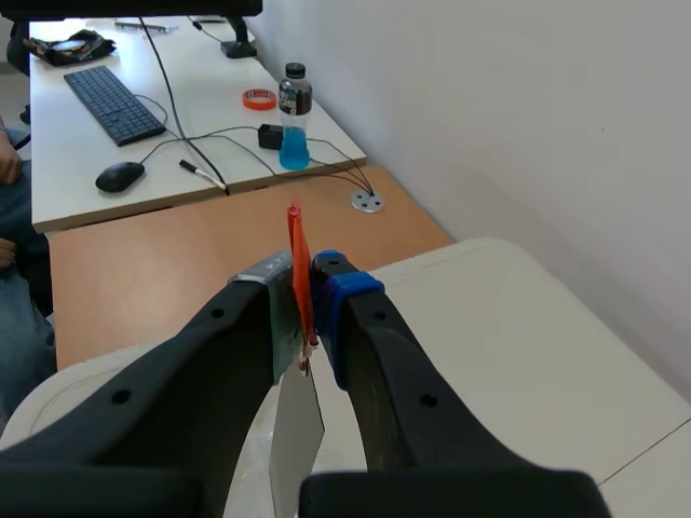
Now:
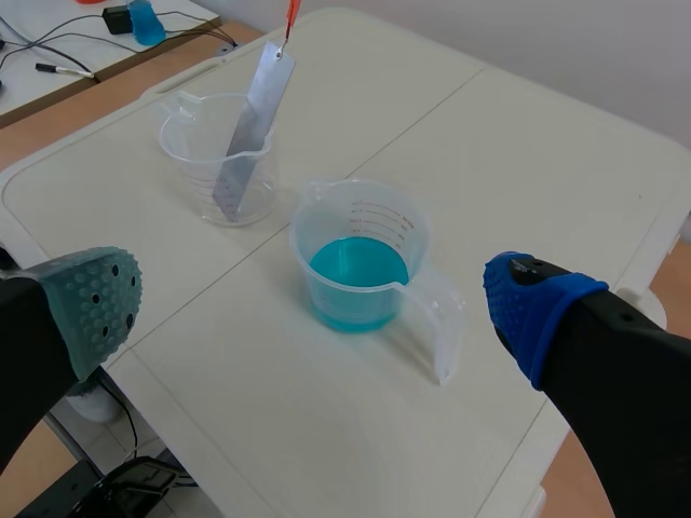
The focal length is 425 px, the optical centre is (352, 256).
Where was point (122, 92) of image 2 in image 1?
[245, 213]
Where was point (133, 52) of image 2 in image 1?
[271, 172]
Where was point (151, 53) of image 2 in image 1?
[287, 178]
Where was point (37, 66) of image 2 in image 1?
[181, 162]
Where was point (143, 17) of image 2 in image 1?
[293, 141]
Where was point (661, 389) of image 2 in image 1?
on the gripper
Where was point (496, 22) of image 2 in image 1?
out of view
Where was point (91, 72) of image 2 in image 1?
[224, 184]
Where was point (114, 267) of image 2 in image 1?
on the gripper
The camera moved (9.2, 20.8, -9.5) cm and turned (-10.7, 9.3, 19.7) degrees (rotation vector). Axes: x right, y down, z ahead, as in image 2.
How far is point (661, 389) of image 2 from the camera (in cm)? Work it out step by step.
Same point in image 1: it moves with the camera, so can't triangulate
Depth by eye ≈ 6.5 cm
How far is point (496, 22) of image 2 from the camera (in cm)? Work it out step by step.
Same point in image 1: out of view, so can't triangulate
Depth by eye ≈ 64.4 cm
